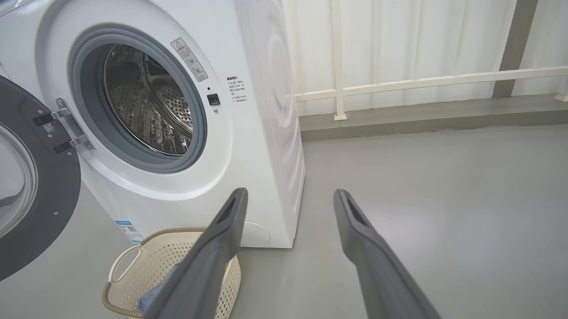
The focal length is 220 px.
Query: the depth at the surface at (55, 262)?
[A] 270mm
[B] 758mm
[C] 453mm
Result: [B] 758mm
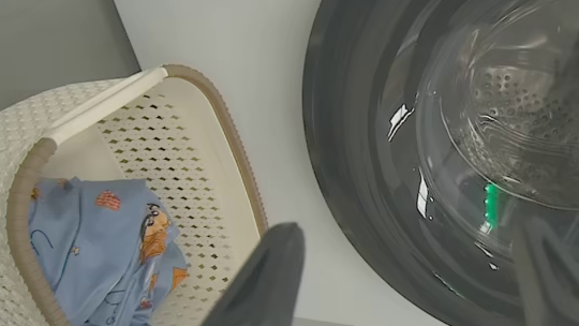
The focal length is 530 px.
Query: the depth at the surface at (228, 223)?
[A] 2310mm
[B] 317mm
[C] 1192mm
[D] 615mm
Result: [D] 615mm
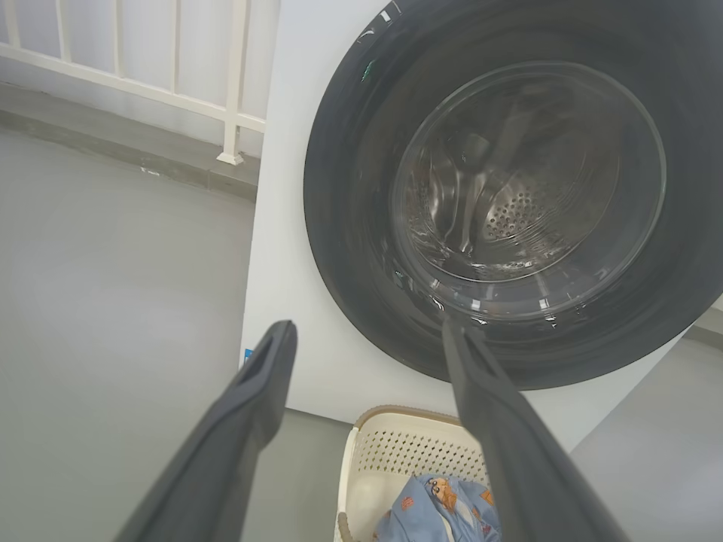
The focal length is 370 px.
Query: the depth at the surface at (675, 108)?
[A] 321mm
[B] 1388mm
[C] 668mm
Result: [A] 321mm
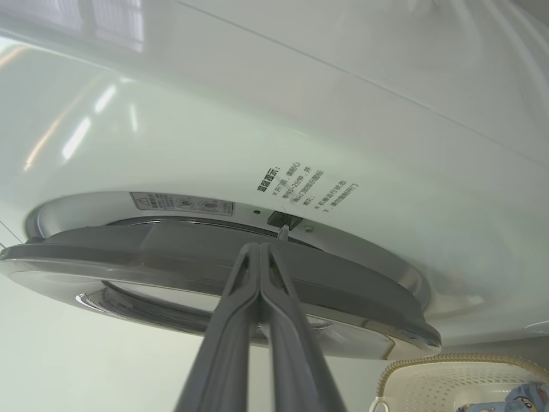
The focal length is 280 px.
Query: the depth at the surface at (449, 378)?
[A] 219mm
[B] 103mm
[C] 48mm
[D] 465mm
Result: [D] 465mm
